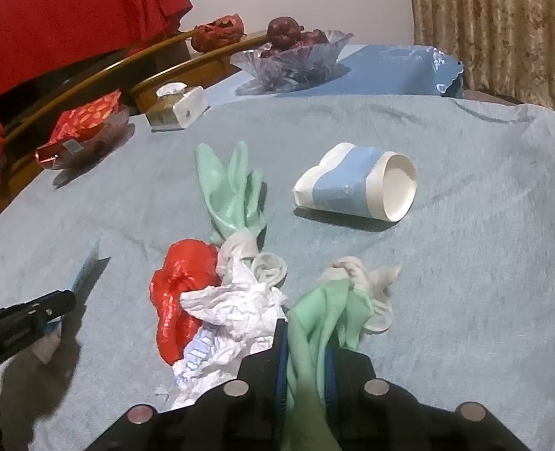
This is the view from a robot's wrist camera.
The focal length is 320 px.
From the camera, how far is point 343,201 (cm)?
Roughly 21.8 centimetres.
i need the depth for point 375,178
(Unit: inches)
The camera is 7.8 inches from point 375,178.
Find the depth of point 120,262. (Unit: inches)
It's about 11.3 inches away.
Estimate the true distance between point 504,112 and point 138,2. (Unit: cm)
That's roughly 131.9 centimetres.
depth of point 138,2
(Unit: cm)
About 94.8 centimetres from the camera.
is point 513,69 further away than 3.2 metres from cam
no
